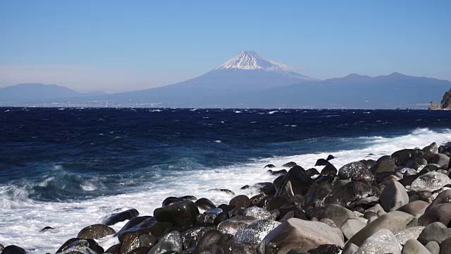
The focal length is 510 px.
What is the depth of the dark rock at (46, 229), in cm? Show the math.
Opposite edges: (39, 231), (53, 227)
Real size ≈ 35.8 cm
Apparent size = sqrt((53 - 39)^2 + (231 - 227)^2) = 15 px
Distance from the camera = focal length * real size / apparent size = 510 * 35.8 / 15 = 1217.2 cm
